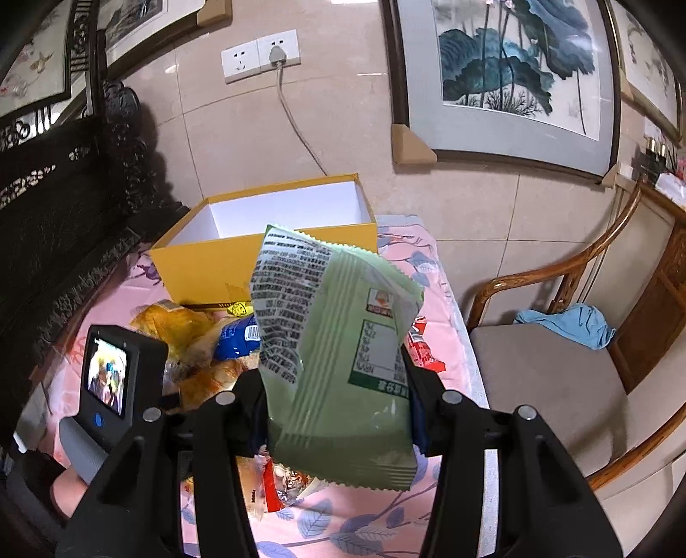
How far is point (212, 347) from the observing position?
26.3cm

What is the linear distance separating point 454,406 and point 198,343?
28.0 cm

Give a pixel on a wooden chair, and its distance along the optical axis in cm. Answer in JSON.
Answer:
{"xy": [536, 378], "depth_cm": 45.9}

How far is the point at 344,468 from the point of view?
69 millimetres

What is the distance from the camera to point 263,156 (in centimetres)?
52.2

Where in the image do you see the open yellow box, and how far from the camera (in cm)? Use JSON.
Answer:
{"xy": [207, 272], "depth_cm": 32.8}

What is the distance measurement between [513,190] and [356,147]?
0.40m

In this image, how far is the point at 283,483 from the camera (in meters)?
0.17

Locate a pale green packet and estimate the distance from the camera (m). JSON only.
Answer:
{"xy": [338, 344], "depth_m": 0.089}

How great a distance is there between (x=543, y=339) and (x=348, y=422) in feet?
2.35

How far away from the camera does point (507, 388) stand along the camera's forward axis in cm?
46.2

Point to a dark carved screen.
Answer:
(51, 206)

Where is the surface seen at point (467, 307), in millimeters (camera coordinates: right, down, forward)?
(403, 83, 767)

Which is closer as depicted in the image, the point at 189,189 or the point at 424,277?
the point at 424,277

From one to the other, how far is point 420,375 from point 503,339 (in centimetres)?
62.3

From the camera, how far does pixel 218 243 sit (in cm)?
30.1

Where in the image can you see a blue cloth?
[566, 322]

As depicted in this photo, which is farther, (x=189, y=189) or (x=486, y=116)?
(x=189, y=189)

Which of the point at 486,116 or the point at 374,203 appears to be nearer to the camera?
the point at 486,116

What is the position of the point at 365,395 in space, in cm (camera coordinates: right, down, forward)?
(0.8, 3.8, 8.1)

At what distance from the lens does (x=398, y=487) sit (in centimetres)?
6.7

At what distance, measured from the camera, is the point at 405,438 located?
0.07 meters
